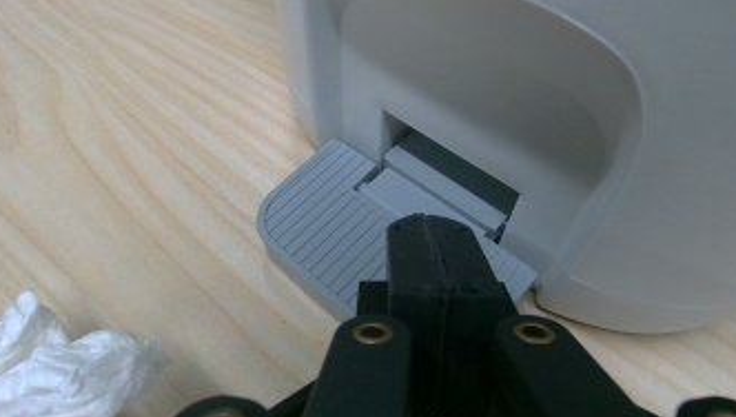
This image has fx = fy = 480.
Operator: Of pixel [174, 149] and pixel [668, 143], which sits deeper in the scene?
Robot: pixel [174, 149]
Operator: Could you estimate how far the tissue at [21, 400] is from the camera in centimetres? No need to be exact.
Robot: around 8 cm
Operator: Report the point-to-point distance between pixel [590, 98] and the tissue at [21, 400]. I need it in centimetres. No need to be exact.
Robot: around 10 cm
